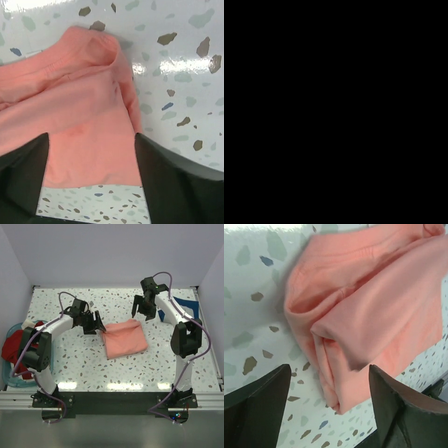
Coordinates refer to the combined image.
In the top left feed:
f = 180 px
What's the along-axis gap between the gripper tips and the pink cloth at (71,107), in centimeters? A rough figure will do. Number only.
6
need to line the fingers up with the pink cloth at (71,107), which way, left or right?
left
